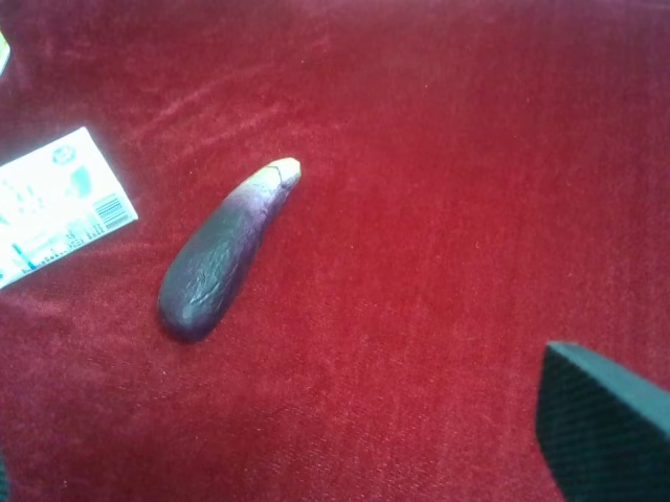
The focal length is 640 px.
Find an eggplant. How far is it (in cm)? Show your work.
Position in the image: (222, 252)
Edge pixels: (200, 227), (253, 257)
Size in pixels = √((253 - 200)² + (257 - 227)²) = 61 px
True size ≈ 3.9 cm
Distance from the camera = focal length × true size / size in pixels = 640 × 3.9 / 61 = 40.9 cm
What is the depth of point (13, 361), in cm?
41.0
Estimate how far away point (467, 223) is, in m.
0.449
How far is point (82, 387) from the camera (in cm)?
39.6
